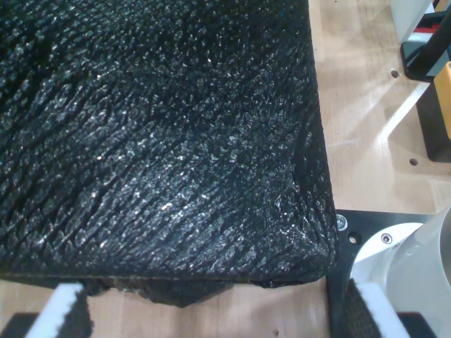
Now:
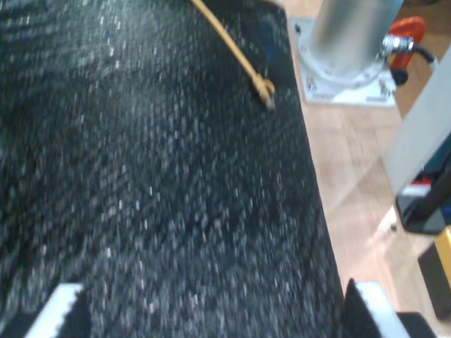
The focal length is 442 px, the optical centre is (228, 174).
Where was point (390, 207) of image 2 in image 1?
[394, 54]
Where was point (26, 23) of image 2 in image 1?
out of view
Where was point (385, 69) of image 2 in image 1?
out of view
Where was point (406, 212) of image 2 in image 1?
[411, 58]
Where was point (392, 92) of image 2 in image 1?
out of view
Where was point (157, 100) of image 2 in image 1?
out of view
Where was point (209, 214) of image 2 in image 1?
[186, 27]
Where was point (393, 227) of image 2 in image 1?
[394, 73]
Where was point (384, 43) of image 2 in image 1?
out of view
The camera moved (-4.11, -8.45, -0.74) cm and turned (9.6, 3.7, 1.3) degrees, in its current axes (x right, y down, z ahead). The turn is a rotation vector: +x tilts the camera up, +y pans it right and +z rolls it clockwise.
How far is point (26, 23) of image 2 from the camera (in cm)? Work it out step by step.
Match in image 1: out of view, so can't triangulate
Depth by eye ≈ 47.8 cm
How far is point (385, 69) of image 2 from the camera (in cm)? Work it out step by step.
Match in image 1: out of view, so can't triangulate
Depth by eye ≈ 62.8 cm
